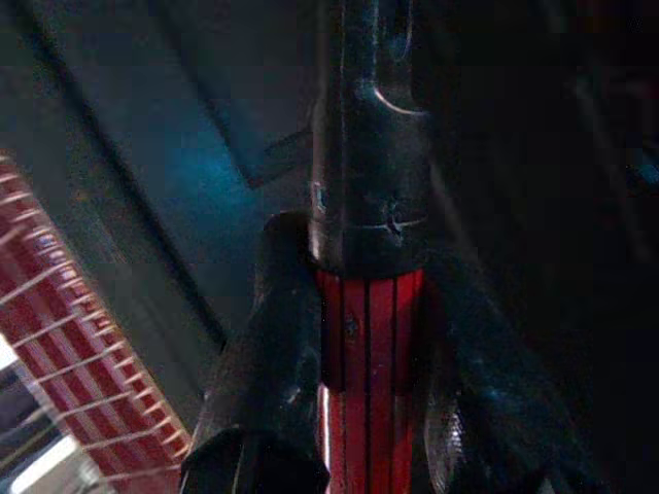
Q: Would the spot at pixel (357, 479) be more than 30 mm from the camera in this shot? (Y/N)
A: Y
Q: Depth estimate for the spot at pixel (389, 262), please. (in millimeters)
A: 68 mm
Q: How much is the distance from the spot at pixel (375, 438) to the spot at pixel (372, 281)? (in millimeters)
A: 34 mm
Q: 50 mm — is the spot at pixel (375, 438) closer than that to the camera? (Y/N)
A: N
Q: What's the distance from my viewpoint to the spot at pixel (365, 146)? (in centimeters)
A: 6.3 cm
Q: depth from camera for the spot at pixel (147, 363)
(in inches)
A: 18.4 in
